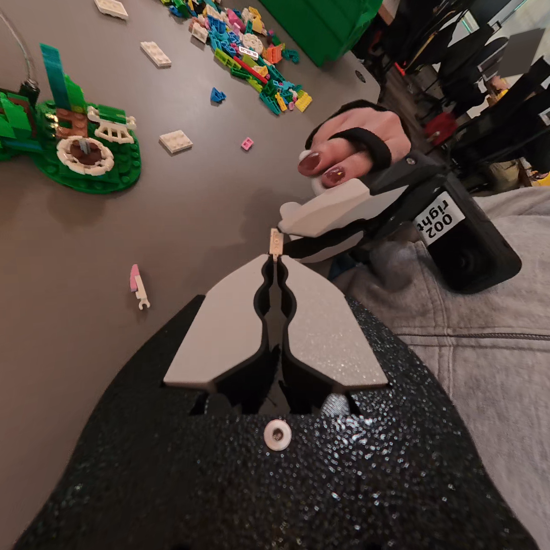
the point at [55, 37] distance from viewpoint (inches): 7.3
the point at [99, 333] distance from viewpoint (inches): 5.4
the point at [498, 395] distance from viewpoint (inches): 5.8
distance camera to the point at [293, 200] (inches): 10.6
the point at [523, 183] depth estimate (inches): 79.7
